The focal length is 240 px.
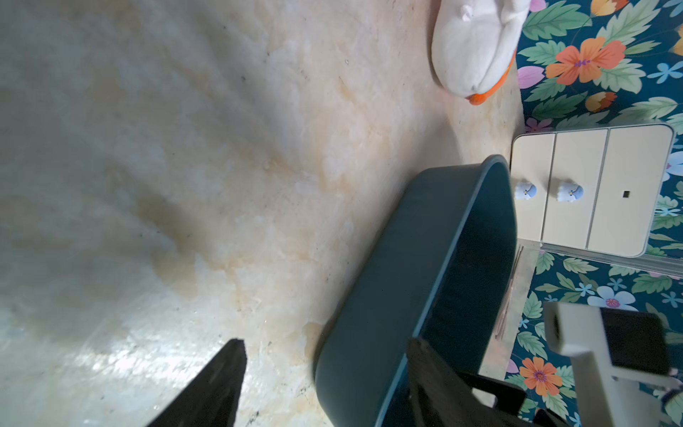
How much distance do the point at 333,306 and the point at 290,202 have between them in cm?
8.7

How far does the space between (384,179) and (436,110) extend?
10.1 centimetres

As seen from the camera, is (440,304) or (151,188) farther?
(440,304)

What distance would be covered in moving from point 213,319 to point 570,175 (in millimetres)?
512

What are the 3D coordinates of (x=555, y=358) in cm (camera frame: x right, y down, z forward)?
(65.2, 39.1, 68.7)

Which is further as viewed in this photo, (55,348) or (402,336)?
(402,336)

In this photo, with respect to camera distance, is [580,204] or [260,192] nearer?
[260,192]

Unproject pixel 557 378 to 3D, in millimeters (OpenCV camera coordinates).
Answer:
(641, 432, 669)

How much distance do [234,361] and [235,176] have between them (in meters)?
0.080

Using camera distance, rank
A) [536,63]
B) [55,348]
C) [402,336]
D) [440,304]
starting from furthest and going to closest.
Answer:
[536,63] > [440,304] > [402,336] > [55,348]

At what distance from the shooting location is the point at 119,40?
3.57 inches

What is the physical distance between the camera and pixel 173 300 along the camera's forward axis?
114mm

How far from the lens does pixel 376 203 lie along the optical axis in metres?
0.201

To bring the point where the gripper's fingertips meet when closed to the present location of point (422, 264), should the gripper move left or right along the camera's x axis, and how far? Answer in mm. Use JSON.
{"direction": "right", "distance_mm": 61}

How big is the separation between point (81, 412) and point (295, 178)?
136 millimetres

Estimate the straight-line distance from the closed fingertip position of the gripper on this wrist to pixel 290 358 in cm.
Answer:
8.6

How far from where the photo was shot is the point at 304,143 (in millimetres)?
149

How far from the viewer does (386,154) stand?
201 millimetres

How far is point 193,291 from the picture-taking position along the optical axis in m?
0.119

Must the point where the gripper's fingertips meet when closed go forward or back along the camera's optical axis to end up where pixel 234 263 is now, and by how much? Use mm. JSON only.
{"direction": "forward", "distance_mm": 35}

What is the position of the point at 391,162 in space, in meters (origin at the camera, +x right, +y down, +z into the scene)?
(0.052, -0.042, 0.206)

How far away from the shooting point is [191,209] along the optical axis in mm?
114

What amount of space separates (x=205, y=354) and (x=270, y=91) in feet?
0.450

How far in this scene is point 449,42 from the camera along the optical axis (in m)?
0.192

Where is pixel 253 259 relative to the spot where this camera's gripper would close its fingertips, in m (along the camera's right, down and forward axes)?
(-0.045, -0.026, 0.042)

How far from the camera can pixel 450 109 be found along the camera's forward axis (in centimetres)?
26.1

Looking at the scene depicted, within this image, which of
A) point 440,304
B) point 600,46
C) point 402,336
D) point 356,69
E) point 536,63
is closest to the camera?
point 402,336
